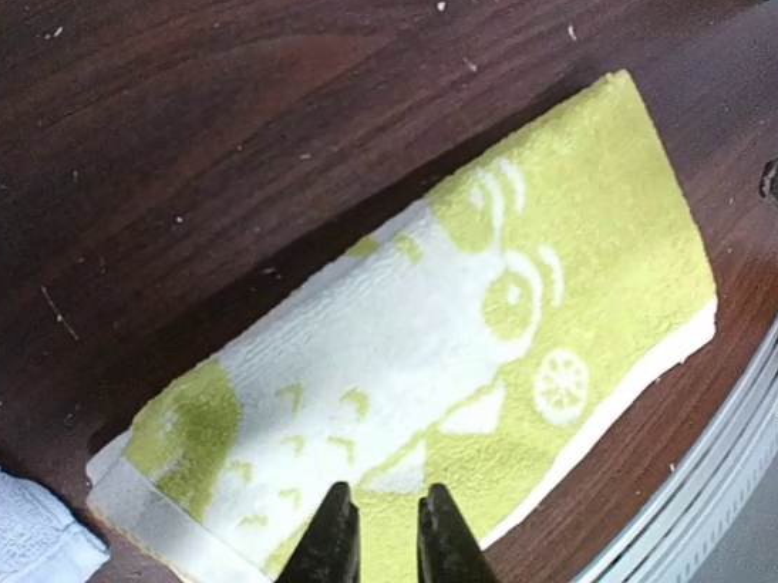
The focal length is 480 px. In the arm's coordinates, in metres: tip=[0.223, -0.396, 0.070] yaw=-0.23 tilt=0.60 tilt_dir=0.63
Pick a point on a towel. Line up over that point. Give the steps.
Towel: pixel (467, 351)
Where the gripper would land: (328, 439)
Gap right in the image ≈ 0.047 m
Gap up in the image ≈ 0.023 m
Image right, in the arm's axes = (cos(yaw), sin(yaw)) = (cos(-0.23), sin(-0.23)) = (0.974, -0.228)
Image up, in the arm's axes = (-sin(yaw), cos(yaw)) = (0.228, 0.974)
Move = gap right × image right + gap up × image up = 0.047 × (0.974, -0.228) + 0.023 × (0.228, 0.974) = (0.051, 0.012) m
New position = tip + move = (0.223, -0.396) + (0.051, 0.012) = (0.274, -0.384) m
Distance to move = √(0.051² + 0.012²) = 0.052 m
Lined up already (within 0.02 m)? 0.052 ≥ 0.02, so no
